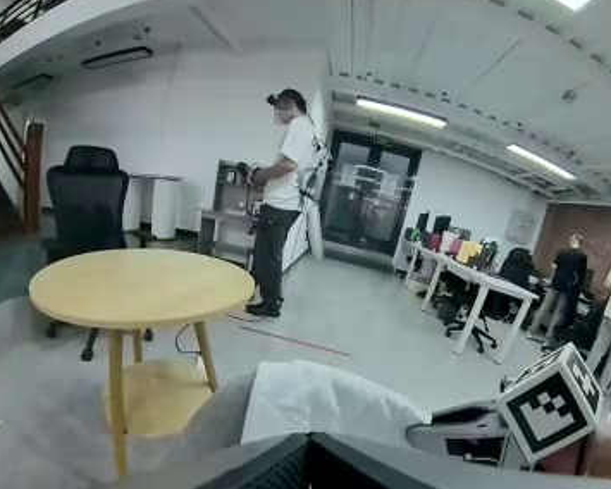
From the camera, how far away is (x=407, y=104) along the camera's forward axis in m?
3.349

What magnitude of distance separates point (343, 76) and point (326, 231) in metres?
2.845

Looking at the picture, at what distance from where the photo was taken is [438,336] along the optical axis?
2353mm

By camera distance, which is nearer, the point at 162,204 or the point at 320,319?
the point at 320,319

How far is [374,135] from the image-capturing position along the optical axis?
4976mm

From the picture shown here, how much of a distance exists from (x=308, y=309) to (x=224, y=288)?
1864mm

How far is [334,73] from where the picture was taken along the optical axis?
11.091 feet

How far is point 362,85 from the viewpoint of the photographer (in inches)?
133.90

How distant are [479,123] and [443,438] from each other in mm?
4244

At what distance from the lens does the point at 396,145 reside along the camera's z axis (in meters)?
4.958

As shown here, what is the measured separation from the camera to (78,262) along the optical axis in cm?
60.8

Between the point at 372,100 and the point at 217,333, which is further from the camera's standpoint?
the point at 372,100

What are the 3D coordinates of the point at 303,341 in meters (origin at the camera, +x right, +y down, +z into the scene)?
(-0.012, 0.700, 1.777)

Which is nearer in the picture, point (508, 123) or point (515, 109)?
point (515, 109)

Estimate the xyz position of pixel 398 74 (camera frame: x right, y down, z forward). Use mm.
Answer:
(1134, -2161, 3008)

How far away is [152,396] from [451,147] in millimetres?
5313

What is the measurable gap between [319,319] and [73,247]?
1.917m

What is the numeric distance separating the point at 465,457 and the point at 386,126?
503.5 centimetres

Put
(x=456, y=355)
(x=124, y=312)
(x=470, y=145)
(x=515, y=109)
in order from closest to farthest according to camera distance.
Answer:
(x=124, y=312) < (x=456, y=355) < (x=515, y=109) < (x=470, y=145)

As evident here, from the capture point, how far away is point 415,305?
325.2 cm

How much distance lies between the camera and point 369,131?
15.427 feet

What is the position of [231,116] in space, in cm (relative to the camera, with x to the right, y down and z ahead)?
(-86.1, -155.4, 299.9)

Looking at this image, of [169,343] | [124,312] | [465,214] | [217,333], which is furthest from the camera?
[465,214]
